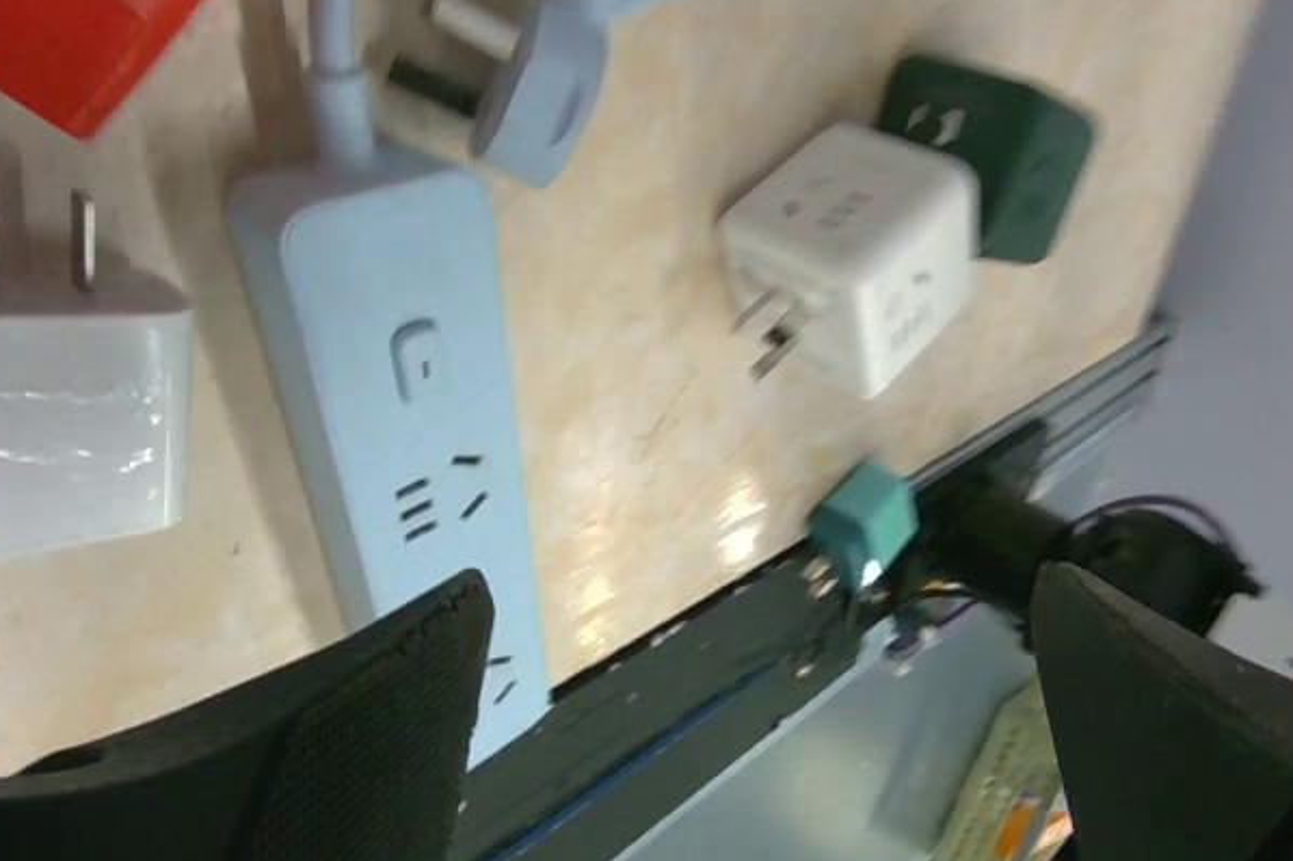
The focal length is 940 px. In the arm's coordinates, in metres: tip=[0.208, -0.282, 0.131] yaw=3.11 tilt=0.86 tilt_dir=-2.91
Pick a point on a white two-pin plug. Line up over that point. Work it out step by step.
White two-pin plug: pixel (20, 412)
Where the gripper would land: (441, 372)
Gap right in the picture ≈ -0.068 m
Gap up in the picture ≈ 0.025 m, after correcting for the viewing angle (in raw pixels, the point is below the landing spot)
Picture right, in the arm's axes = (cos(yaw), sin(yaw)) = (cos(3.11), sin(3.11)) = (-1.000, 0.032)
Picture up, in the arm's axes = (-sin(yaw), cos(yaw)) = (-0.032, -1.000)
Move = gap right · picture right + gap up · picture up = -0.068 · (-1.000, 0.032) + 0.025 · (-0.032, -1.000) = (0.067, -0.027) m
Target = tip + move = (0.208, -0.282) + (0.067, -0.027) = (0.275, -0.309) m
Distance to move = √(0.067² + (-0.027)²) = 0.072 m
Lined up before moving (within 0.02 m)? 0.072 ≥ 0.02, so no
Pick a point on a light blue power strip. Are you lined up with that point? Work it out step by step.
Light blue power strip: pixel (403, 412)
Where the gripper would land: (441, 372)
Gap right in the picture ≈ -0.009 m
Gap up in the picture ≈ -0.006 m
Picture right, in the arm's axes = (cos(yaw), sin(yaw)) = (cos(3.11), sin(3.11)) = (-1.000, 0.032)
Picture up, in the arm's axes = (-sin(yaw), cos(yaw)) = (-0.032, -1.000)
Move = gap right · picture right + gap up · picture up = -0.009 · (-1.000, 0.032) + (-0.006) · (-0.032, -1.000) = (0.009, 0.006) m
Target = tip + move = (0.208, -0.282) + (0.009, 0.006) = (0.217, -0.276) m
Distance to move = √(0.009² + 0.006²) = 0.011 m
Lined up (within 0.02 m)? 0.011 < 0.02, so yes
